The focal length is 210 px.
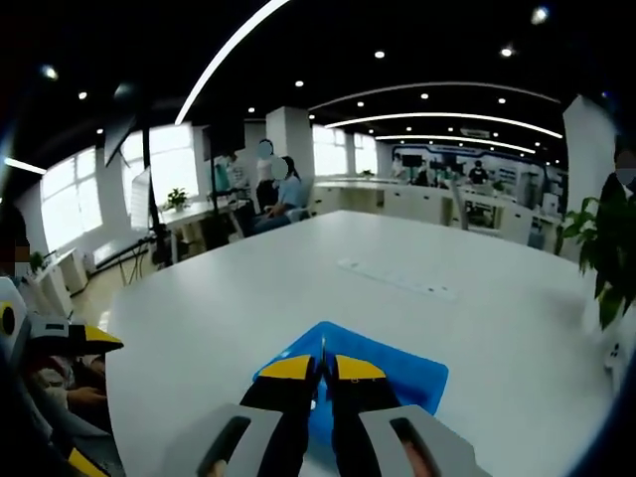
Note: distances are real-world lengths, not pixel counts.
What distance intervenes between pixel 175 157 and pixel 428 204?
4662 mm

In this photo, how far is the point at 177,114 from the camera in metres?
2.804

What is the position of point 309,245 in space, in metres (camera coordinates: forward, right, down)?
(0.672, -0.035, -0.024)

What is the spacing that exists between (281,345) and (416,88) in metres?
4.261

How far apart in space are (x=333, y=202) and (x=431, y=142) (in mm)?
3957

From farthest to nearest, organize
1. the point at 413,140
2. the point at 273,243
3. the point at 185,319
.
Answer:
the point at 413,140
the point at 273,243
the point at 185,319

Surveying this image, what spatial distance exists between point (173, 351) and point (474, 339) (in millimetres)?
487

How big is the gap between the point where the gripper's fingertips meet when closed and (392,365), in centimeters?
13.1

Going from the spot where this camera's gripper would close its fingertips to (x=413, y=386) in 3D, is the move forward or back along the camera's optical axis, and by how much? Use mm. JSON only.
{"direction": "forward", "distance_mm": 67}

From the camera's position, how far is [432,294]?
37.6 centimetres

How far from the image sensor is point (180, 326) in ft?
1.040

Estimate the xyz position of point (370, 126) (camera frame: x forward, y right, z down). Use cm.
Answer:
(517.8, 143.7, -367.6)

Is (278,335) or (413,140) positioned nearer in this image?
(278,335)

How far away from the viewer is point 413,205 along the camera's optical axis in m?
2.393

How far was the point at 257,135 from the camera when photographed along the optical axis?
4.212m

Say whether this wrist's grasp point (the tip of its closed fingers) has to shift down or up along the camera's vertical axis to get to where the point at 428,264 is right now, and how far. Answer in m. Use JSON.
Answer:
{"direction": "up", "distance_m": 0.032}

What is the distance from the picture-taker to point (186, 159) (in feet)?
11.358

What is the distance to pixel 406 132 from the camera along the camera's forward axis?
494.8cm

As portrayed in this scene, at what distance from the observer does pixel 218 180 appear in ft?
5.055

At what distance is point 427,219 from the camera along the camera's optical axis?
2321 mm

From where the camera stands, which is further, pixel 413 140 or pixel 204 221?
pixel 413 140

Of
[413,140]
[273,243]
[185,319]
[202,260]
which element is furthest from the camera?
[413,140]

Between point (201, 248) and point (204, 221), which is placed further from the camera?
point (201, 248)

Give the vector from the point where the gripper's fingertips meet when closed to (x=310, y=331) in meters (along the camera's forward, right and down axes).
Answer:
(0.117, -0.016, 0.033)

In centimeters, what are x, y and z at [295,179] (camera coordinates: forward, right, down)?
(216.8, -26.9, -80.3)

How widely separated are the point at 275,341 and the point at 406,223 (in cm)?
78.0

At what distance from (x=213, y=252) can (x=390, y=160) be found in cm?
614.7
